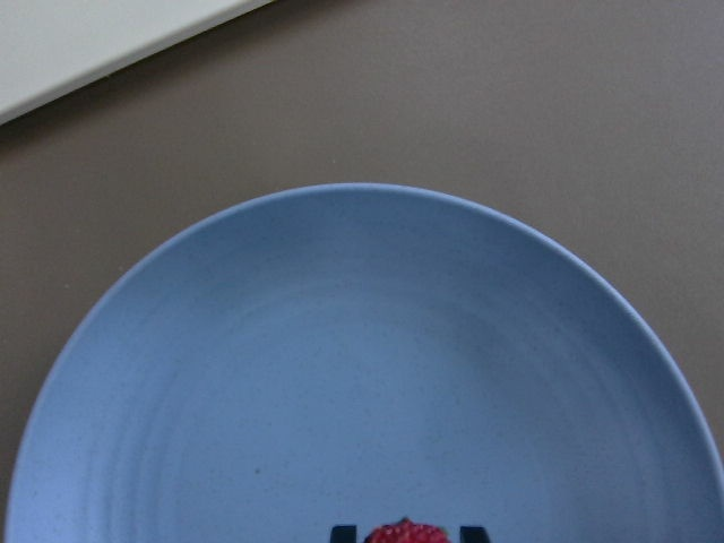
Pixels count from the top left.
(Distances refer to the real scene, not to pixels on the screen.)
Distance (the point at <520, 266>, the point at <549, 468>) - 7.1 centimeters
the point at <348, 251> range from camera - 18.5 centimeters
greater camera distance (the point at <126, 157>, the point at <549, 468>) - the point at <126, 157>
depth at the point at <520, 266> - 17.8 centimeters
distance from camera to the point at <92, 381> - 17.5 centimeters
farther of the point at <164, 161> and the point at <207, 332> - the point at <164, 161>
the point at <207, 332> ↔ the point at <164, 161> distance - 7.9 centimeters
